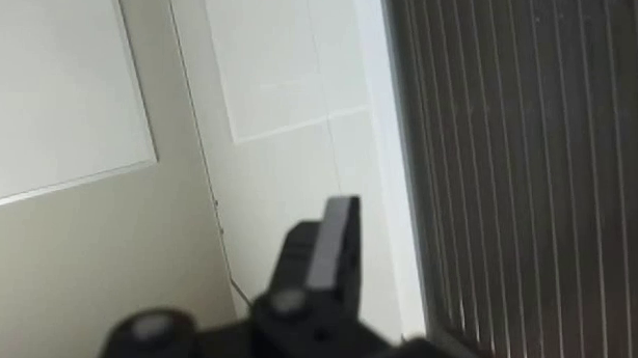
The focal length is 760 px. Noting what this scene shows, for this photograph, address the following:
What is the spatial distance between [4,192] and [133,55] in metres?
0.566

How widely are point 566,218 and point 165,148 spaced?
8.020 feet

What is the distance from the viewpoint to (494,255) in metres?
0.291

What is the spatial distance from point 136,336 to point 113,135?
8.314ft

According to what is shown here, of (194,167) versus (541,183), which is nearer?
(541,183)

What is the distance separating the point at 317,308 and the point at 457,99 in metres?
0.185

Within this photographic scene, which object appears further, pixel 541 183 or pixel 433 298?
pixel 433 298

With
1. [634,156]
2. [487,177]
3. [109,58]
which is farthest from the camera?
[109,58]

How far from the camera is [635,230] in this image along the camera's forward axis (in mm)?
215

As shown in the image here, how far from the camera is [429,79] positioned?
303mm

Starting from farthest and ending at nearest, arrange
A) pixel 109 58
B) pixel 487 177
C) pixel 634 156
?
pixel 109 58 → pixel 487 177 → pixel 634 156

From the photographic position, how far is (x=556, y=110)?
9.16 inches

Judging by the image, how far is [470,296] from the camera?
0.314 m

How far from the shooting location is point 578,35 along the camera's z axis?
8.42 inches

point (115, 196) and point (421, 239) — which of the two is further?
point (115, 196)

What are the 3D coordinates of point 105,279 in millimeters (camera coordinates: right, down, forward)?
(-690, 327, 2650)

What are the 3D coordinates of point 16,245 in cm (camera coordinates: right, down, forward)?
(-92.5, 20.1, 252.9)

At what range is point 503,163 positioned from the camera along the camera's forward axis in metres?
0.270

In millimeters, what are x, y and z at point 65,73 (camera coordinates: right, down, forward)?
(-772, -332, 2471)

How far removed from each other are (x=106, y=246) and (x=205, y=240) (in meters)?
0.315

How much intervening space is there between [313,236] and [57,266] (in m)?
2.589

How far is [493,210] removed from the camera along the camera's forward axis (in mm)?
284

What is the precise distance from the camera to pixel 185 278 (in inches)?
107.85
